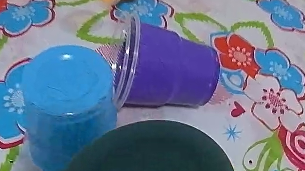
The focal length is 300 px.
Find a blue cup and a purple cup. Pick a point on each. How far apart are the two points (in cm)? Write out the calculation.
Blue cup: at (67, 107), depth ≈ 15.6 cm
Purple cup: at (172, 70), depth ≈ 21.5 cm
Difference across the image ≈ 6.8 cm
Depth difference = 21.5 − 15.6 = 5.9 cm
Distance = √(difference across the image² + depth difference²) = √(6.8² + 5.9²) = 9.0 cm
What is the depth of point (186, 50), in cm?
22.2
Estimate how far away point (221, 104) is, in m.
0.270
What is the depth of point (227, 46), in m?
0.323
